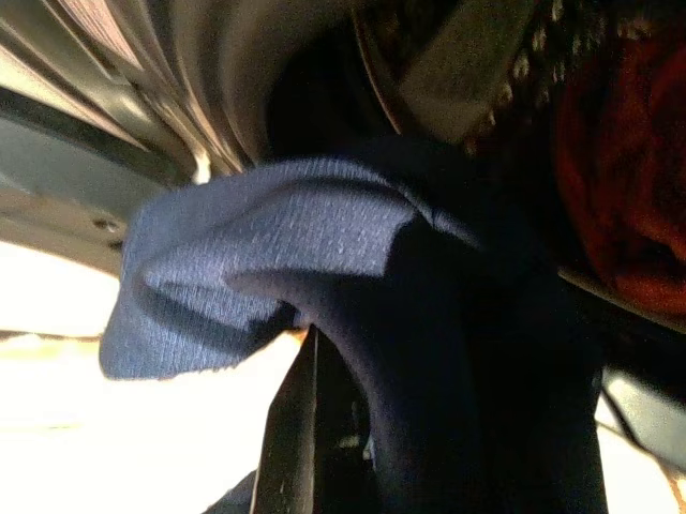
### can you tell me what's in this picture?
a close-up of dark blue ribbed fabric bunched up in front of the camera, with something red on the right, metallic-looking surfaces at the upper left and very bright light below.

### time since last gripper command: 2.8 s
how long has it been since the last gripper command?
2.8 s

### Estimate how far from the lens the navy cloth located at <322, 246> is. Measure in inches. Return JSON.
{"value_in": 3.1}

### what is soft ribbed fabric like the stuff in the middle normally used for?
making clothes

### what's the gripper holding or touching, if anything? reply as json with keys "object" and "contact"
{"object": "dark blue ribbed fabric", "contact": "looks like it's touching or holding it, but the grip isn't clearly visible"}

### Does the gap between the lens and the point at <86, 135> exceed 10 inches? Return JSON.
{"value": false}

